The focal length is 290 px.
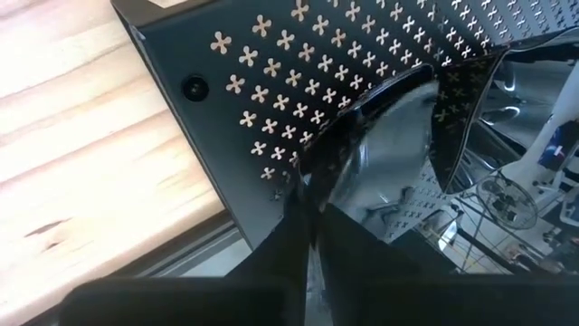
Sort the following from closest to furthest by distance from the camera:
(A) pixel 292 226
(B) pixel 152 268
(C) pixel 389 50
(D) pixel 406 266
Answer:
(D) pixel 406 266, (A) pixel 292 226, (C) pixel 389 50, (B) pixel 152 268

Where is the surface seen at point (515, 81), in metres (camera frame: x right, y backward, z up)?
(0.141, -0.179, 0.051)

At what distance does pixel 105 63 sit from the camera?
20.2cm

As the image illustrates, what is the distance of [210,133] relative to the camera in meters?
0.117

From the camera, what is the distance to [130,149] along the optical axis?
241 mm

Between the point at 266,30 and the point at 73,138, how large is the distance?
189mm

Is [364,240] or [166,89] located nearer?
[364,240]

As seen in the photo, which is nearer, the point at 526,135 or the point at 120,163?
the point at 526,135

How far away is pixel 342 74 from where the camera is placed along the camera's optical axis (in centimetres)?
13.4

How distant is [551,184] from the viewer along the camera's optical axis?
11.687ft

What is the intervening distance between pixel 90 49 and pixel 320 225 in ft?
0.651

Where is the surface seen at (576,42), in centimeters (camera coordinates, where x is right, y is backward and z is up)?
(16.0, -16.1, 6.7)

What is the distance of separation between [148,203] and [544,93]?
1.034 feet

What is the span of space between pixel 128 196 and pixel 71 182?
0.044 metres

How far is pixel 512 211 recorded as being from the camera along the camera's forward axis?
2.633 metres

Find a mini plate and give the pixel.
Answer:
(397,136)

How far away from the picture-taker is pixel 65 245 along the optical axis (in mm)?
255

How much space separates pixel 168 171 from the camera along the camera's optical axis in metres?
0.268
